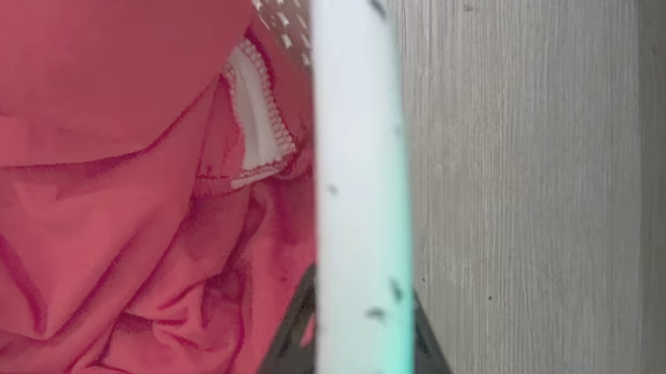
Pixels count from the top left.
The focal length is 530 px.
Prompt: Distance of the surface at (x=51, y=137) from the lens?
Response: Around 0.154 m.

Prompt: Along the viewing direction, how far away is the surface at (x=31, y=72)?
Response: Around 0.128 m.

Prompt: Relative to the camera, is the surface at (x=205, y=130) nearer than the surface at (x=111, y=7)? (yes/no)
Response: No.

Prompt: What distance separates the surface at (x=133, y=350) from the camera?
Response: Around 0.187 m.

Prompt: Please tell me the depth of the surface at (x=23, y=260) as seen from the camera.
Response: Around 0.175 m.

